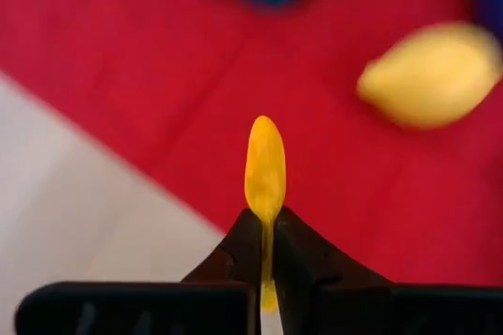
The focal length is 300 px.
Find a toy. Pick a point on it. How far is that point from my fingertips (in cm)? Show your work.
Where the fingertips would meet: at (256, 223), depth ≈ 11.0 cm
Toy: at (433, 77), depth ≈ 13.2 cm
Forward = object depth - fingertip depth = 13.2 - 11.0 = 2.2 cm
Right of the fingertips ≈ 8.0 cm
Down from the fingertips ≈ -6.0 cm
Distance = √(forward² + right² + down²) = √(2.2² + 8.0² + (-6.0)²) = 10.2 cm
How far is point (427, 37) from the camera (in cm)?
13.4
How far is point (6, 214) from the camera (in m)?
0.148
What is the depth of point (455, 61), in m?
0.128
